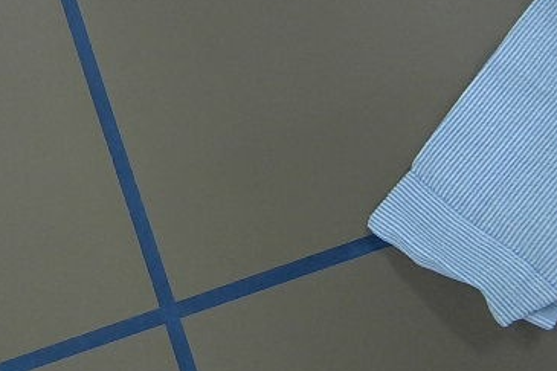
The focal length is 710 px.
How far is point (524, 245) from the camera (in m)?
0.41
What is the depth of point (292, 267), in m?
0.43
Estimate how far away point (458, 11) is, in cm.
43.6
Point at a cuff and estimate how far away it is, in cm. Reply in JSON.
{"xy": [412, 219], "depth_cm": 41.6}
